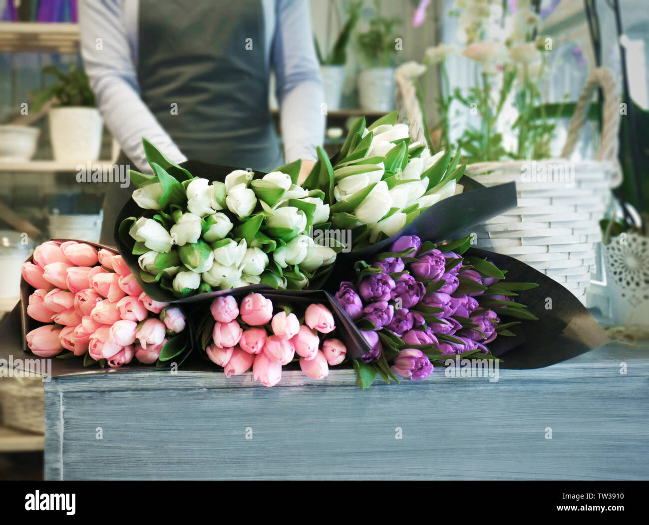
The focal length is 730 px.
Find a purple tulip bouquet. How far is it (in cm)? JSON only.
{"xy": [426, 309], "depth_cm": 113.9}
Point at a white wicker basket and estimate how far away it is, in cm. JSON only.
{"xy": [557, 198], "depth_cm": 134.8}
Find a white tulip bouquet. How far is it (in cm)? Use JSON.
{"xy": [222, 229], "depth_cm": 105.7}
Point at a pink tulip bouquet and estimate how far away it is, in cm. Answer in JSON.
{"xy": [96, 309], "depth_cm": 107.9}
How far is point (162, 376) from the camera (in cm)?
111.3
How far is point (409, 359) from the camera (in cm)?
111.0
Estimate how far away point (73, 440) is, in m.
1.116
